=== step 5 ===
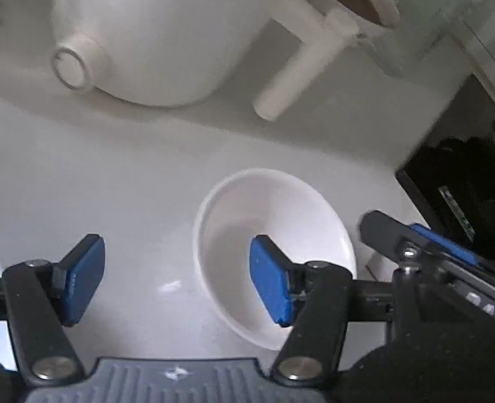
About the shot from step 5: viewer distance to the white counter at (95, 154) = 28 centimetres
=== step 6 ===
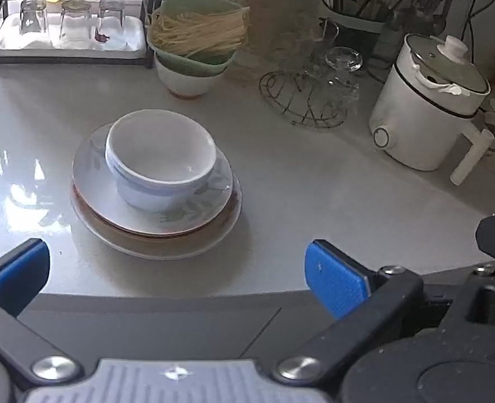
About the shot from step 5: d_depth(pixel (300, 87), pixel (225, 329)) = 4 centimetres
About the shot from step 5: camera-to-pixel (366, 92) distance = 48 centimetres
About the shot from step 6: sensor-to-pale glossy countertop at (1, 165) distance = 47 centimetres
